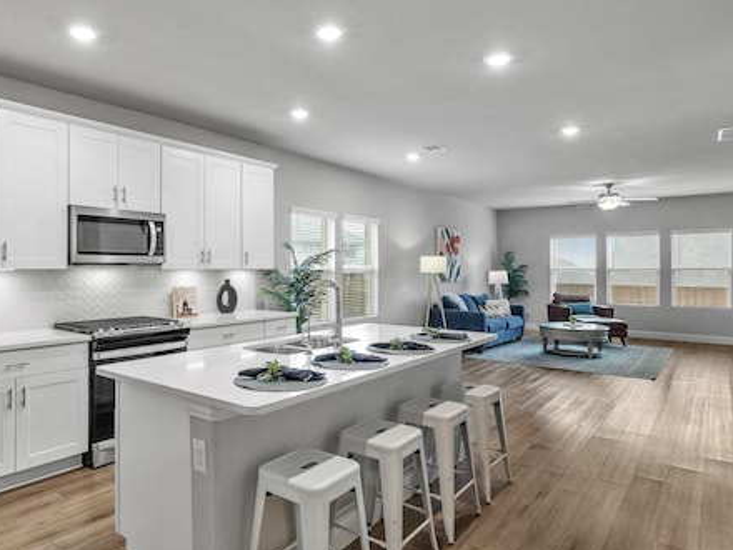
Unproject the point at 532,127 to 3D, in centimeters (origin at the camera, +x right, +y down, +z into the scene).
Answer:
(153, -138, 515)

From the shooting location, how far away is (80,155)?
11.7 ft

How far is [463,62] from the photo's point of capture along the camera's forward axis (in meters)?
3.53

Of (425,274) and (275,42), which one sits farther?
(425,274)

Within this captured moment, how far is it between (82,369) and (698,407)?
5.61 m

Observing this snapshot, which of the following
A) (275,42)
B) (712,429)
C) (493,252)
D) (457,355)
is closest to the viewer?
(275,42)

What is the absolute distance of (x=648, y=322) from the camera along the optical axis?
10672 mm

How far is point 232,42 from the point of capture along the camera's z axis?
308 centimetres

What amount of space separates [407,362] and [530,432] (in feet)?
7.88

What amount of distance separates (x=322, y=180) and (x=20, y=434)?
4299 millimetres

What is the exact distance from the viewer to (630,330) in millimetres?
10833

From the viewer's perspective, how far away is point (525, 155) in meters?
6.37

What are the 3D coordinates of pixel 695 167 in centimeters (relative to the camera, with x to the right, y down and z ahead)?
(417, -138, 729)

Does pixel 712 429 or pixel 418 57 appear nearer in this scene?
pixel 418 57

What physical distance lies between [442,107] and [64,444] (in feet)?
12.4

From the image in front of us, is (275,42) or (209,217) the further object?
(209,217)

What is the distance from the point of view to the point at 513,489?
11.1ft

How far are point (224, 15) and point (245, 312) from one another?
297cm

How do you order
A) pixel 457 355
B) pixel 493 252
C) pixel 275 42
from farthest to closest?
1. pixel 493 252
2. pixel 457 355
3. pixel 275 42

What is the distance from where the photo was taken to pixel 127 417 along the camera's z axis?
2294 millimetres

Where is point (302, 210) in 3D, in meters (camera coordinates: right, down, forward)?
(-0.76, -0.74, 6.08)

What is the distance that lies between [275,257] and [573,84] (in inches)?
126

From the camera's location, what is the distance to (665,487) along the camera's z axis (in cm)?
354
